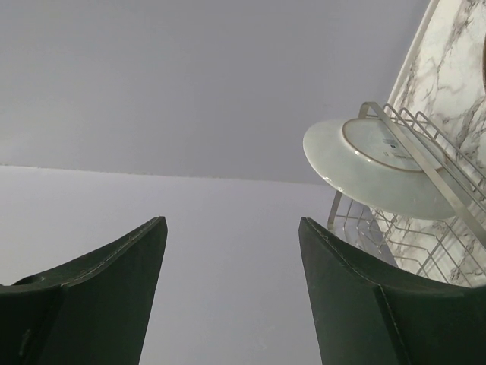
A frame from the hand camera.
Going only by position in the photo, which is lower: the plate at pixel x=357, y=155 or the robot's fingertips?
the robot's fingertips
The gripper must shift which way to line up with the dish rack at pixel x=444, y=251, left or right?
right
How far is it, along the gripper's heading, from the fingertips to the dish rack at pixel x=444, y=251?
0.12 m
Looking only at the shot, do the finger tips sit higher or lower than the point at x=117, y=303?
higher
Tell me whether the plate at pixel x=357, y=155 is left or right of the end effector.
right
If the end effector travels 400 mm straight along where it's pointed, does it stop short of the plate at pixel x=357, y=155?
nope
